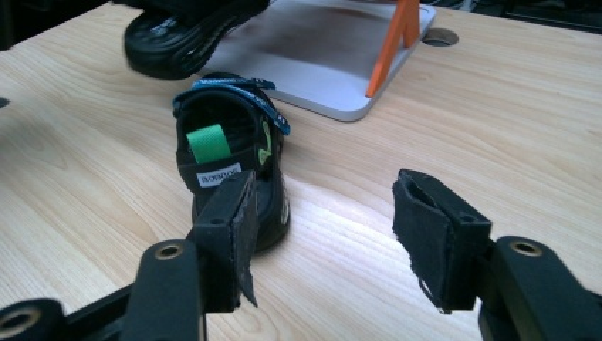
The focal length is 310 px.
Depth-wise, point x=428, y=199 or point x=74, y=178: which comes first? point x=428, y=199
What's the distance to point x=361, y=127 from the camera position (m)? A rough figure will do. 0.30
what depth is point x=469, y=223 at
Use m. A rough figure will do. 0.07
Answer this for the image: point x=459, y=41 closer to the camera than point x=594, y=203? no
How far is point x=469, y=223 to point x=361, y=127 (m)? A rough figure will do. 0.24
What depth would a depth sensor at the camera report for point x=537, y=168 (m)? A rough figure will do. 0.26
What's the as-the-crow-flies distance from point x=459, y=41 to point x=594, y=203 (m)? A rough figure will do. 0.25
